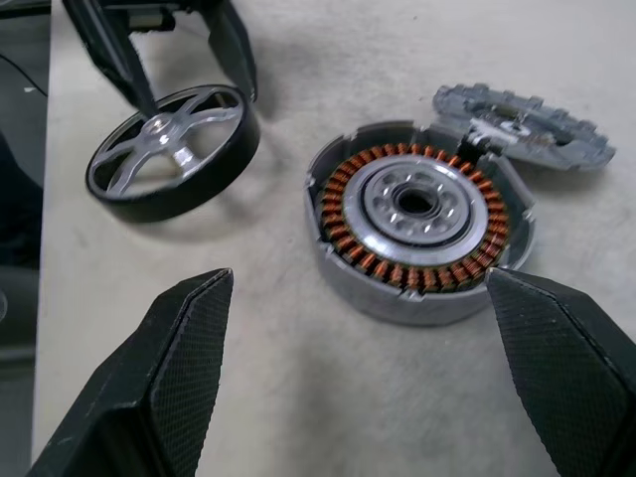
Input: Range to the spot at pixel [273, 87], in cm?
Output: 23
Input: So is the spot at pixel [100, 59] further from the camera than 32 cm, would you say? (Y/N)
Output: N.
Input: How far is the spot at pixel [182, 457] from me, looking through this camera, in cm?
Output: 6
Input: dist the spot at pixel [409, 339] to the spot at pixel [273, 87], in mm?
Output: 167
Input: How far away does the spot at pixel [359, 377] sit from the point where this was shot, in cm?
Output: 14
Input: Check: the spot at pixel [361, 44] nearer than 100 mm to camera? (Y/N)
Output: N.
